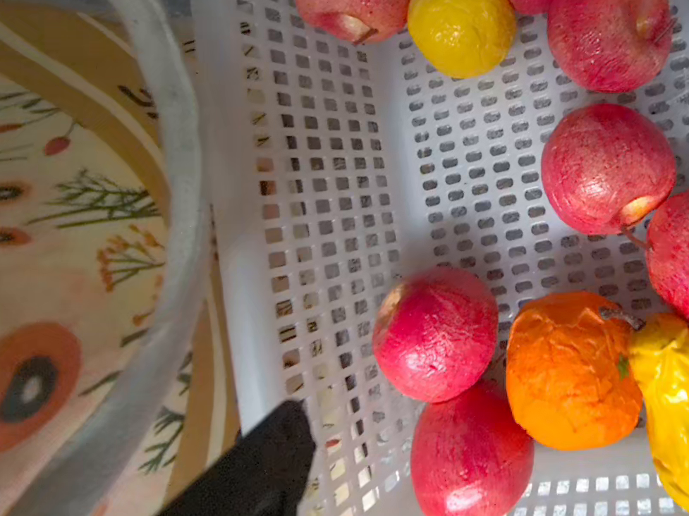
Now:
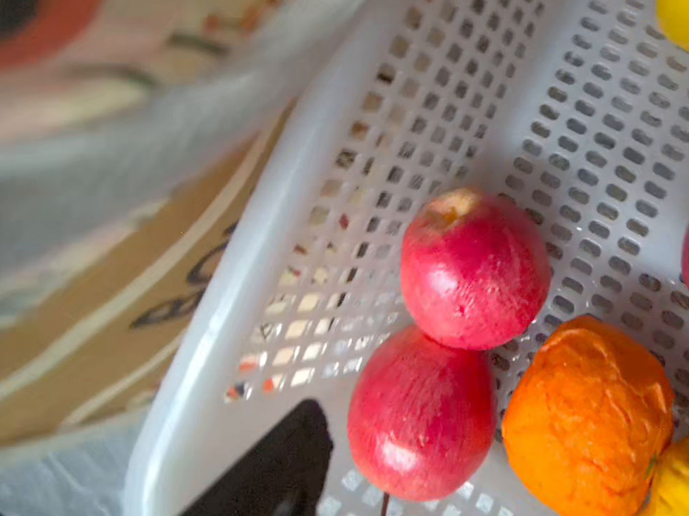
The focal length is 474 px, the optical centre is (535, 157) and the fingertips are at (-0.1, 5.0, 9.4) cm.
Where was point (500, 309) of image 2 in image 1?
[458, 345]
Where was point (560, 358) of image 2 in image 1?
[514, 345]
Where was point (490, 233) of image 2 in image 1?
[420, 301]
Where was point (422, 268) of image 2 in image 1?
[392, 361]
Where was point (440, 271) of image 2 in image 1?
[402, 353]
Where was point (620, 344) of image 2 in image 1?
[553, 302]
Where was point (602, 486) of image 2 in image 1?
[585, 405]
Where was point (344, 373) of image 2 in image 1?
[403, 478]
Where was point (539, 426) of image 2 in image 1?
[527, 400]
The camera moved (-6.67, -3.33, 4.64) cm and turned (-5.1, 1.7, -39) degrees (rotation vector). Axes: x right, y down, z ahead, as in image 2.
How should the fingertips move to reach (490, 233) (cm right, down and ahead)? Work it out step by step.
Same point in image 1: (420, 301)
Lens distortion: small
Corrected for the turn = (420, 301) rotated by (5.1, -1.7, 39) degrees = (357, 153)
Parallax in x = 357 - 490 = -133 px
Pixels from centre = 357 - 535 = -178 px
Depth = (focal length * move right - pixels from centre * move ahead) / parallax = (474 * (-6.67) - (-178) * 4.64) / (-133) = (-3161.58 - (-825.92)) / (-133) = -2335.66 / (-133) = 17.6 cm
Right of the camera: about -1.7 cm
Down from the camera: about 2.6 cm
Offset = (right, down, depth) - fingertips = (-1.7, 2.6, 17.6) - (-0.1, 5.0, 9.4) = (-1.6, -2.4, 8.2) cm
Between the fingers? no
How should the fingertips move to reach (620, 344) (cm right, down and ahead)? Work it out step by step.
Same point in image 1: (553, 302)
Lens distortion: small
Corrected for the turn = (553, 302) rotated by (5.1, -1.7, 39) degrees = (460, 235)
Parallax in x = 460 - 620 = -160 px
Pixels from centre = 460 - 535 = -75 px
Depth = (focal length * move right - pixels from centre * move ahead) / parallax = (474 * (-6.67) - (-75) * 4.64) / (-160) = (-3161.58 - (-348)) / (-160) = -2813.58 / (-160) = 17.6 cm
Right of the camera: about 3.2 cm
Down from the camera: about 6.5 cm
Offset = (right, down, depth) - fingertips = (3.2, 6.5, 17.6) - (-0.1, 5.0, 9.4) = (3.3, 1.5, 8.2) cm
Between the fingers? no
